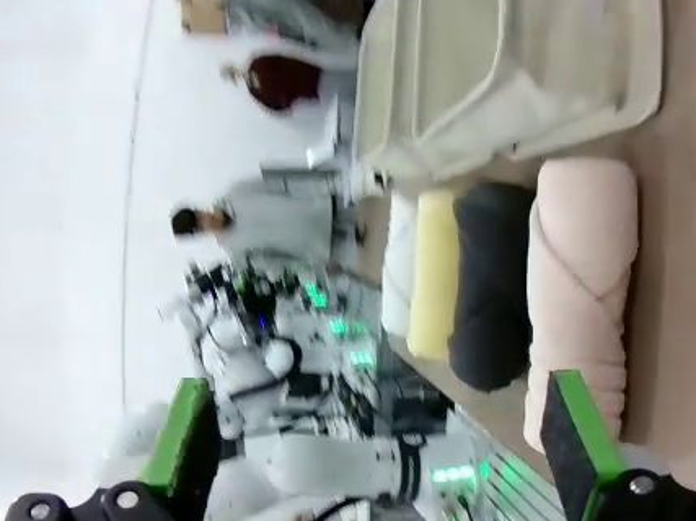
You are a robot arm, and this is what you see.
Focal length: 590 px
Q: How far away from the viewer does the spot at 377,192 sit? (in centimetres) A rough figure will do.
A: The camera is 254 centimetres from the spot at 377,192.
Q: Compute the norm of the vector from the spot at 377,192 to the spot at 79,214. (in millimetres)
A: Around 2813 millimetres, point to point.
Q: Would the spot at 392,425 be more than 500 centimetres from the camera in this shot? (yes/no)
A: No
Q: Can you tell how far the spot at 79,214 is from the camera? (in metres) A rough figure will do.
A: 4.27 metres, roughly.
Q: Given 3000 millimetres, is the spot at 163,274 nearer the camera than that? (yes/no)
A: No
